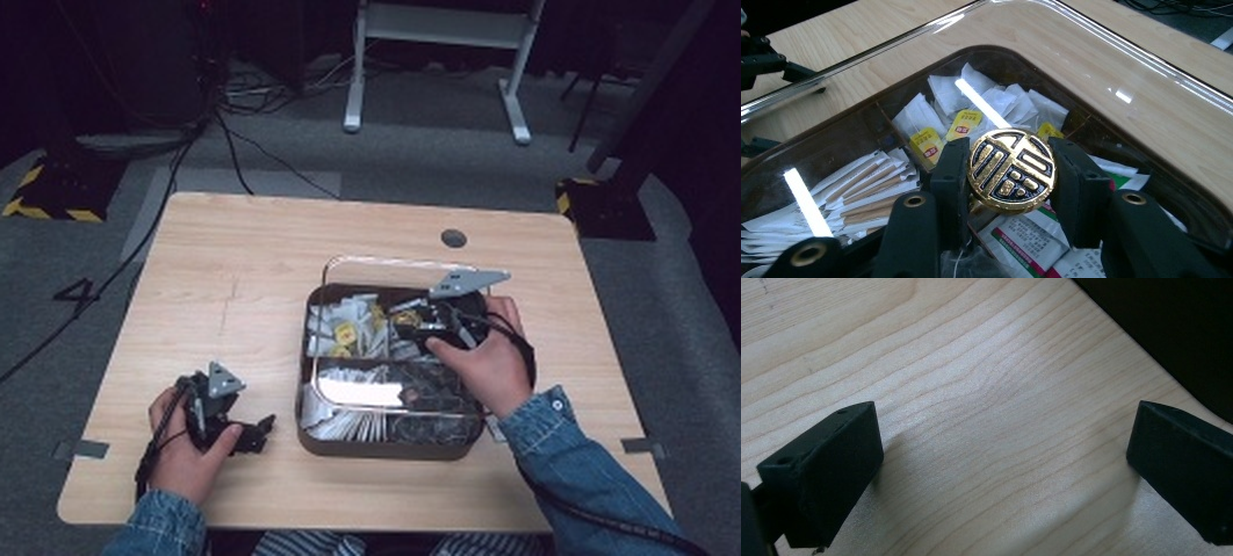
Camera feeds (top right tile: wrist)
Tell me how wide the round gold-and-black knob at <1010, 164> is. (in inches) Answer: 1.1
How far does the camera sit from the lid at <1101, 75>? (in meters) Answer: 0.301
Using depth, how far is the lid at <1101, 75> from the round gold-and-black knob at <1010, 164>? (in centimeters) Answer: 26.4
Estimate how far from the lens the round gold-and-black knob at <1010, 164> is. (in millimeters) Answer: 87
